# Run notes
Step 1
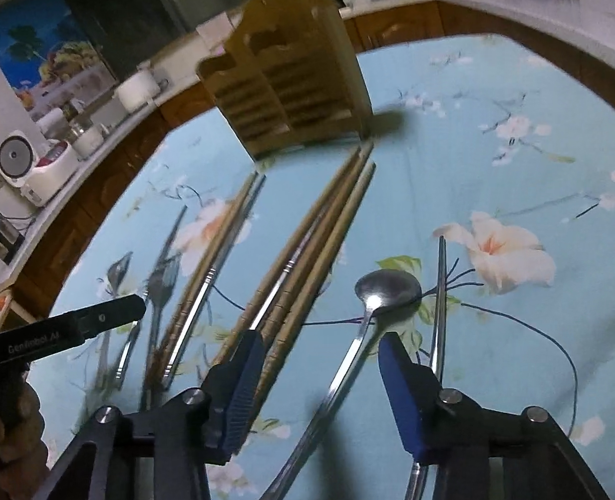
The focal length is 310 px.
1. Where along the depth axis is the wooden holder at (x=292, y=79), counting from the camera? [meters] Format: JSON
{"answer_m": 0.257}
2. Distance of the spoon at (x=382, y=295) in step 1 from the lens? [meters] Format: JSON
{"answer_m": 0.162}
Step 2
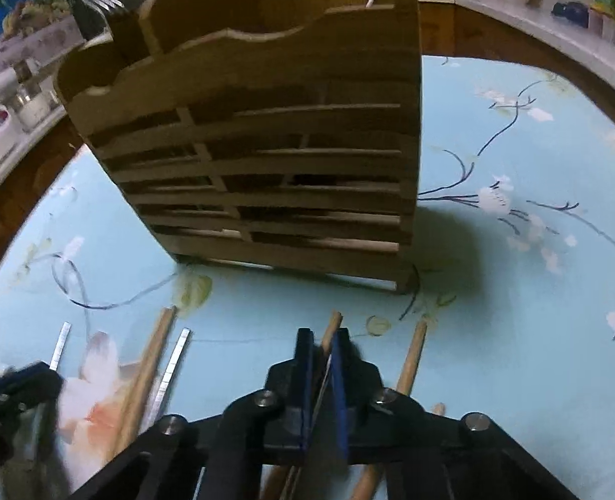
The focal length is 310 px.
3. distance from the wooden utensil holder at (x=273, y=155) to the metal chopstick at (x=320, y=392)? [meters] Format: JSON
{"answer_m": 0.089}
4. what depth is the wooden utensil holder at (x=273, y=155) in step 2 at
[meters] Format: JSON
{"answer_m": 0.096}
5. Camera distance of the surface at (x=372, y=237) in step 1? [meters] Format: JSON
{"answer_m": 0.197}
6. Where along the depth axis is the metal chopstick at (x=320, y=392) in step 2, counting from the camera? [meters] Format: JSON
{"answer_m": 0.111}
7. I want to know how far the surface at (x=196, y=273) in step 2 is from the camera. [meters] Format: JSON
{"answer_m": 0.168}
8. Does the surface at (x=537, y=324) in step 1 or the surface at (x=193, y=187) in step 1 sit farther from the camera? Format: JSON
{"answer": "surface at (x=193, y=187) in step 1"}
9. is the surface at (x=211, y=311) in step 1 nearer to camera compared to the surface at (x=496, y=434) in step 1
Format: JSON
{"answer": false}
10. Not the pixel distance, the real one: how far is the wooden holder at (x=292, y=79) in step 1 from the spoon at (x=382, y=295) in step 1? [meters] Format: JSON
{"answer_m": 0.213}
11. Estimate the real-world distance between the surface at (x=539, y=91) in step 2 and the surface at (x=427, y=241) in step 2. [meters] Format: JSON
{"answer_m": 0.285}
